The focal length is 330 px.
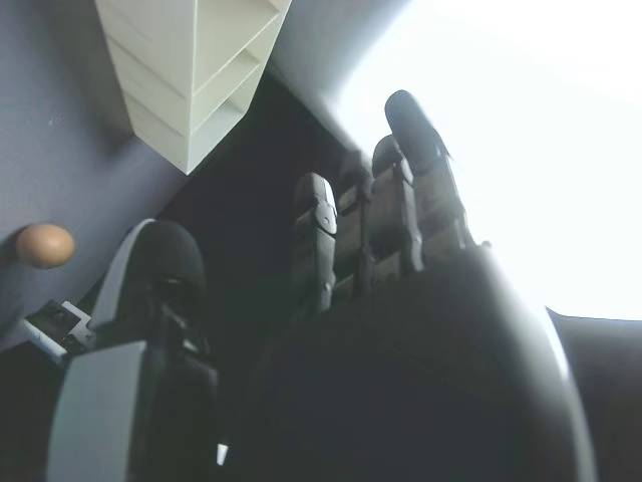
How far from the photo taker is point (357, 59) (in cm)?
59.4

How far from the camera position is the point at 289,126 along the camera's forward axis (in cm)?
80.6

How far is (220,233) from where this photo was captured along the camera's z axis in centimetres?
88.0

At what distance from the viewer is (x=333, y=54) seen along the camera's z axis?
0.606 meters

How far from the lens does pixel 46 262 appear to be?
1.061ft

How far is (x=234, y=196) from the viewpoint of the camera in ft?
2.836

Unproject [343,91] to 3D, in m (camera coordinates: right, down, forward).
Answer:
(0.000, -0.328, 0.658)

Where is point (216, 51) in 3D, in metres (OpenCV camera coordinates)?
(-0.102, -0.165, 0.264)

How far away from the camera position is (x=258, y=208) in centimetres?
86.1

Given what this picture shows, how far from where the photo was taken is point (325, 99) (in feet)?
2.263

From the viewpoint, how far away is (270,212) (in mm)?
858
